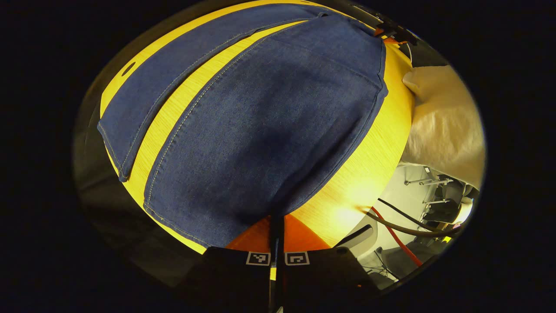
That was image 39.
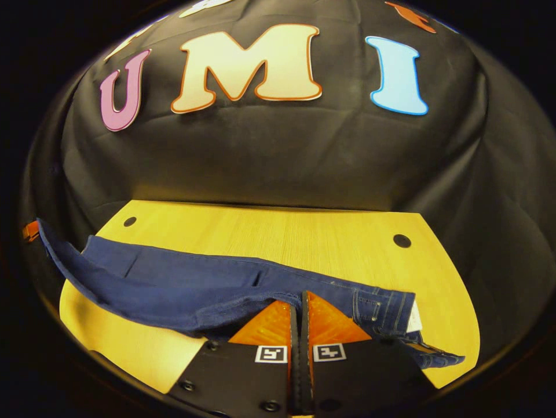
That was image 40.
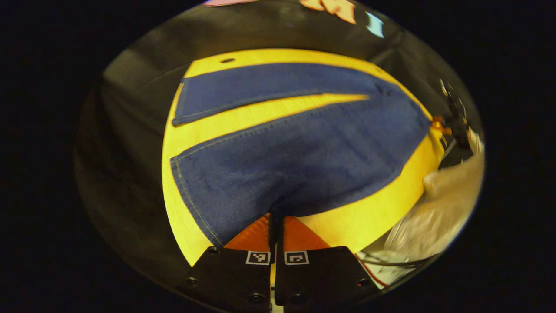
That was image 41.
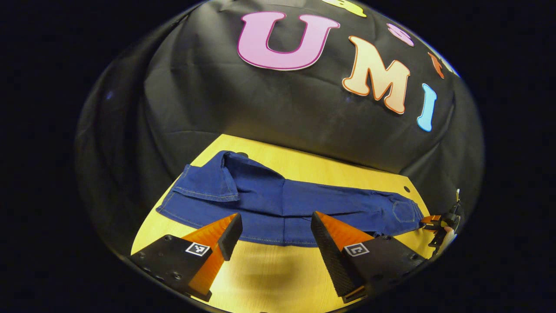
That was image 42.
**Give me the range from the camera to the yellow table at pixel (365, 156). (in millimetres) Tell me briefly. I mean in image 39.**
About 147 millimetres from the camera.

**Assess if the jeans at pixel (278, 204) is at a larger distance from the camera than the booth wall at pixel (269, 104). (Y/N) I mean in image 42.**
N

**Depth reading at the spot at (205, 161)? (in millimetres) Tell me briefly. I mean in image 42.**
About 412 millimetres.

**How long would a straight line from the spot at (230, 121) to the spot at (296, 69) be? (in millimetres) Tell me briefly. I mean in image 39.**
Roughly 106 millimetres in a straight line.

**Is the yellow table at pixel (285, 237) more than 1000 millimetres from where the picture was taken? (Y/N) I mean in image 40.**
N

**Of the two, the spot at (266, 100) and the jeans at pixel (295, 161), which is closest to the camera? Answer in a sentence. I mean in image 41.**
It looks like the jeans at pixel (295, 161) is nearer.

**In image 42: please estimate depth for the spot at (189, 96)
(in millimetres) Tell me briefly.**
Depth: 432 millimetres.

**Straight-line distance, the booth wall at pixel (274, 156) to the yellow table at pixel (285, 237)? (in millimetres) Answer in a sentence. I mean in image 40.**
I'd say 232 millimetres.

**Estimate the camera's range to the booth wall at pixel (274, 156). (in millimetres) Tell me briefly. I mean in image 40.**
Roughly 449 millimetres.

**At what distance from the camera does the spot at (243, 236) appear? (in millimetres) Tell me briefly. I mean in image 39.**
92 millimetres from the camera.

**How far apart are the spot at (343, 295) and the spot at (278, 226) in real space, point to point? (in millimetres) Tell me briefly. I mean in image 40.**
Straight line: 281 millimetres.

